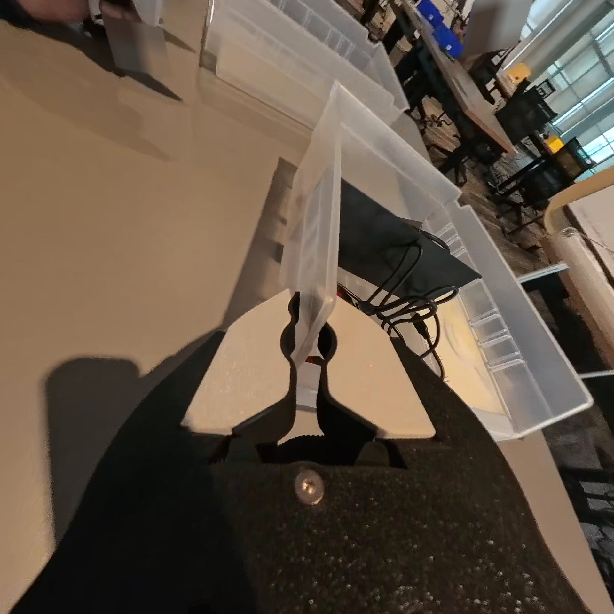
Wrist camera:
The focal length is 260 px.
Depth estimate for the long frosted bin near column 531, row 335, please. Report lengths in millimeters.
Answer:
218 mm.
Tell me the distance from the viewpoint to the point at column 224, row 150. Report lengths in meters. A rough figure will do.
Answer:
0.31 m.
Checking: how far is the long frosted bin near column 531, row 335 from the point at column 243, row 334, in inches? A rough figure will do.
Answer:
10 in.
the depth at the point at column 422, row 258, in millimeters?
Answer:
249 mm.
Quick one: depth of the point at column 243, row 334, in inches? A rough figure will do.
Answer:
4 in.
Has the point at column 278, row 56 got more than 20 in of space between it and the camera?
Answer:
No.
